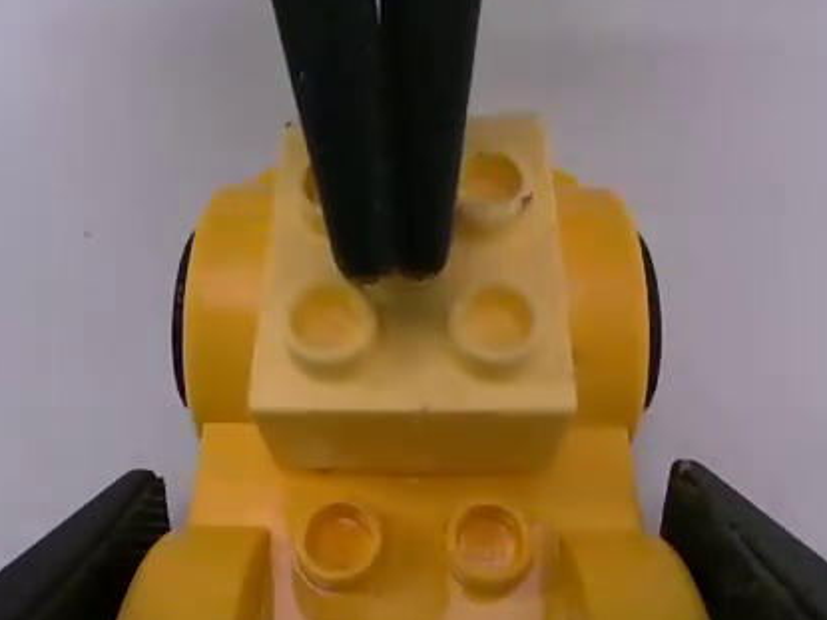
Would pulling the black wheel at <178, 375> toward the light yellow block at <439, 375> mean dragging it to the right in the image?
yes

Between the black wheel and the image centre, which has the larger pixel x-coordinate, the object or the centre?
the centre

